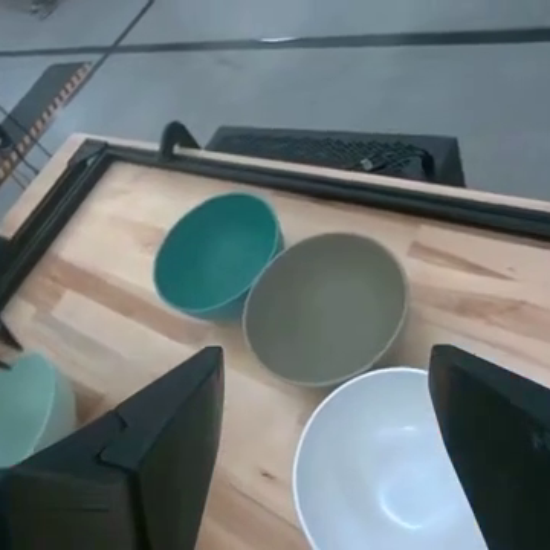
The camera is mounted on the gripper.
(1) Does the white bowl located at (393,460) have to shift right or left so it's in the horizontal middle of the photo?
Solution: left
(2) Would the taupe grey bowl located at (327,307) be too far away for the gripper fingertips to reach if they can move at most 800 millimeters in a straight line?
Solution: no
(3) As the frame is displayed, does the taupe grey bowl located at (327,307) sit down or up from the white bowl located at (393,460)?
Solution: up
